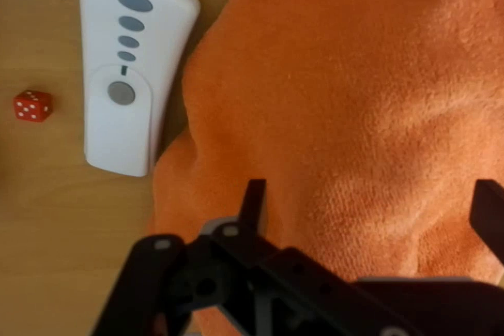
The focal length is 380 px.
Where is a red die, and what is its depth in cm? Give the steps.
Pixel: (33, 107)
Edge pixels: (31, 121), (34, 90)
Size in the image = √((34 − 31)² + (121 − 90)²) = 31 px
True size ≈ 2.0 cm
Distance from the camera = focal length × true size ÷ size in the image = 380 × 2.0 ÷ 31 = 24.5 cm
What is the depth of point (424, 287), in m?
0.09
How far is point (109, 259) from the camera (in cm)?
33.6
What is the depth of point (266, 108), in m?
0.18
